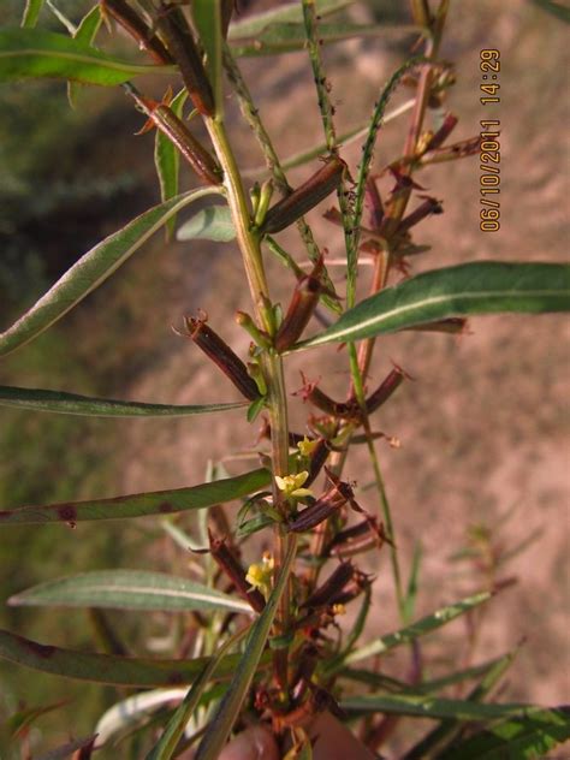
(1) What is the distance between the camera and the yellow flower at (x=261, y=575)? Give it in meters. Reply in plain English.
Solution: The distance from the camera to the yellow flower at (x=261, y=575) is 0.195 m.
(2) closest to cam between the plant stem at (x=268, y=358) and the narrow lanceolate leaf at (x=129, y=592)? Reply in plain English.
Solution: In the comparison between the plant stem at (x=268, y=358) and the narrow lanceolate leaf at (x=129, y=592), the closer to the camera is the plant stem.
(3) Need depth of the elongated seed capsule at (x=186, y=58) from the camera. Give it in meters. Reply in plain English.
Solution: In this image, the depth of the elongated seed capsule at (x=186, y=58) is roughly 0.160 m.
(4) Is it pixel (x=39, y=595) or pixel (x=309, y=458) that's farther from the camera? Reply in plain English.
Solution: Of pixel (x=39, y=595) and pixel (x=309, y=458), the one farther from the camera is pixel (x=39, y=595).
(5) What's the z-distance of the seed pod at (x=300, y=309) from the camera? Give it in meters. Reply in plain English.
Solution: The camera is separated from the seed pod at (x=300, y=309) by 0.168 m.
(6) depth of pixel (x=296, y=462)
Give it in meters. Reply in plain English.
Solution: From where the picture was taken, pixel (x=296, y=462) is about 0.186 m away.
